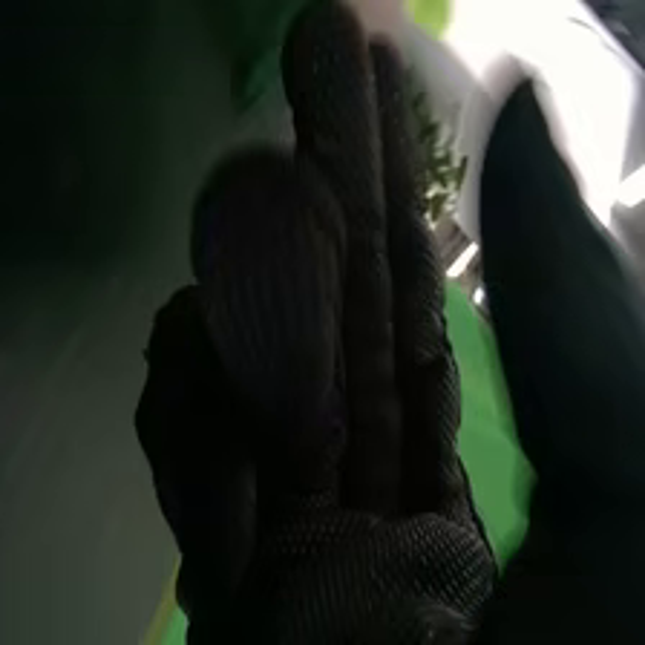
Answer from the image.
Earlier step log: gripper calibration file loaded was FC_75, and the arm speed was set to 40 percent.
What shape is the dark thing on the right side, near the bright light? It is long and tapered, narrowing to a rounded tip at the top.
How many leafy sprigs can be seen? Just one.
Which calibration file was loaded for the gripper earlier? The gripper calibration file loaded was FC_75.
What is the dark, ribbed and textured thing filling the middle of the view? It looks like a black gripper hand with textured fingers.
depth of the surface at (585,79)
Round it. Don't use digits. two hundred fifty-three centimetres
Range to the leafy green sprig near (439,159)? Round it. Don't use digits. two hundred fifty-nine centimetres
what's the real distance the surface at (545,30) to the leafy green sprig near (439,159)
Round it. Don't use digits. ninety-seven centimetres
